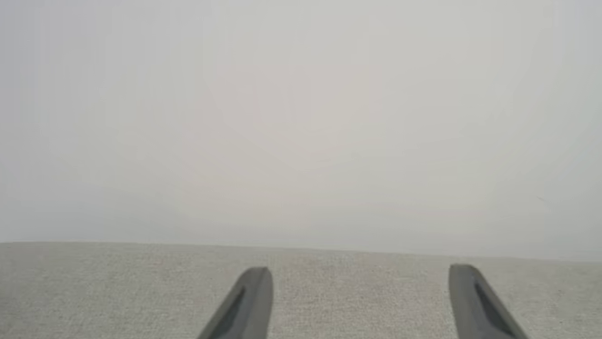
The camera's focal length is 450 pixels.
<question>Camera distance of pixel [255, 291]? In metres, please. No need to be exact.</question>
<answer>0.09 m or so.</answer>
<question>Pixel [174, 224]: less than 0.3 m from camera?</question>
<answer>no</answer>
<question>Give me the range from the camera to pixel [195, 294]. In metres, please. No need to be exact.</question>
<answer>The depth is 0.37 m.</answer>
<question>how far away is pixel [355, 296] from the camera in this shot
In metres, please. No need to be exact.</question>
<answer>Pixel [355, 296] sits about 0.36 m away.</answer>
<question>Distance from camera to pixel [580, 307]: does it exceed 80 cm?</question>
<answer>no</answer>
